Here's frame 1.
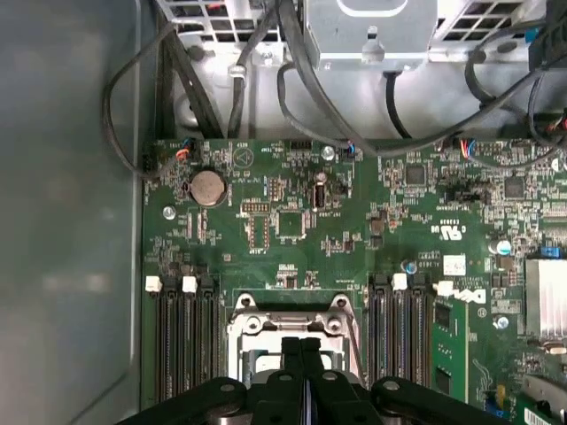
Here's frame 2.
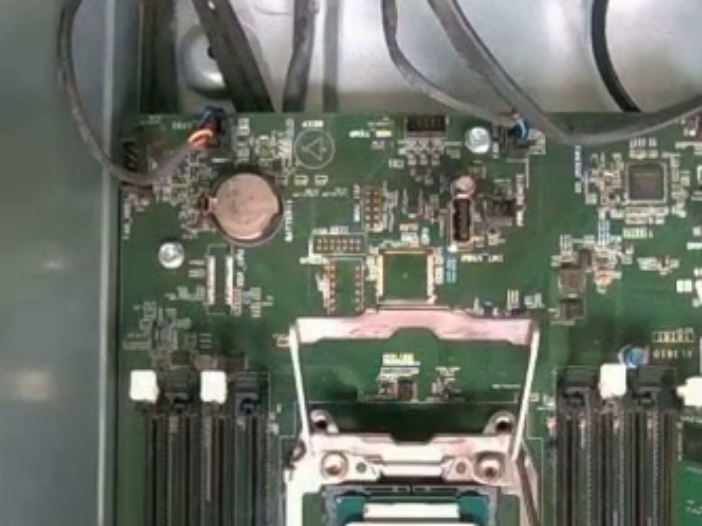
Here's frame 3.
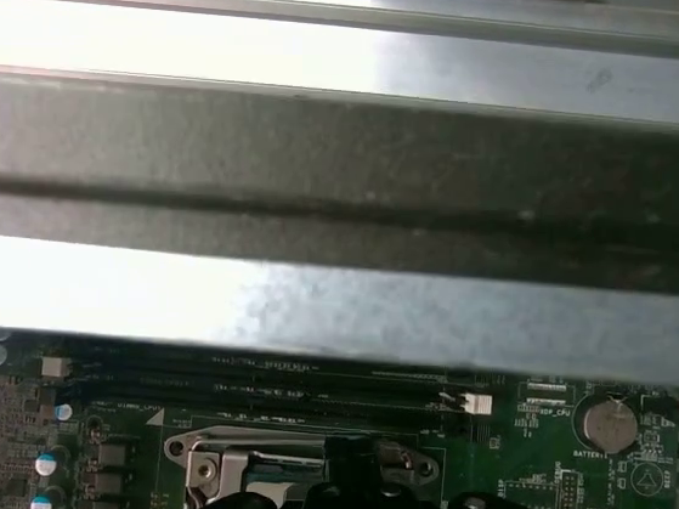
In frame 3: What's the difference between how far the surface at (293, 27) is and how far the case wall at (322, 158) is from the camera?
18.8 centimeters.

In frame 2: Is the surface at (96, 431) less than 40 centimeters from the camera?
Yes.

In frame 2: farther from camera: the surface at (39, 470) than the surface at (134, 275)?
No.

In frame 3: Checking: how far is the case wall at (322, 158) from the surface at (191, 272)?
It's about 1.3 centimeters.

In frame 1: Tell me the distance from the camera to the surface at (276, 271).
20.7 centimeters.

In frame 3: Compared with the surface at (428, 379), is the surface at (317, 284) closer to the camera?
Yes.

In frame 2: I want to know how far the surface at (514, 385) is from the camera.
It's roughly 25.2 centimeters from the lens.

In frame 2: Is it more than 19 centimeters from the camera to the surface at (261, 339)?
Yes.

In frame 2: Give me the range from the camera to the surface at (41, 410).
Roughly 21.3 centimeters.

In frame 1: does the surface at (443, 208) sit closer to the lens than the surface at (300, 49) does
No.

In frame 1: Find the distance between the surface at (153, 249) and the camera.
Its depth is about 21.0 centimeters.

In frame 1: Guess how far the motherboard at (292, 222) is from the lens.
It's 20.8 centimeters away.

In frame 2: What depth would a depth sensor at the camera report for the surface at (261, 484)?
25.0 centimeters, roughly.

